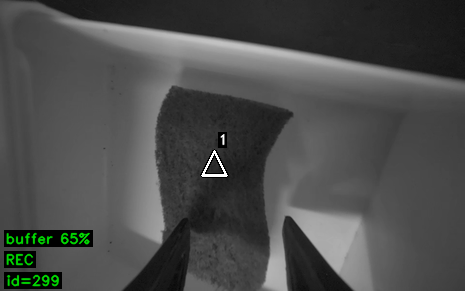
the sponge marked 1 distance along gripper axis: 0.016 m.
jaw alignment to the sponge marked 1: Left 0.011 m, then up 0.032 m.
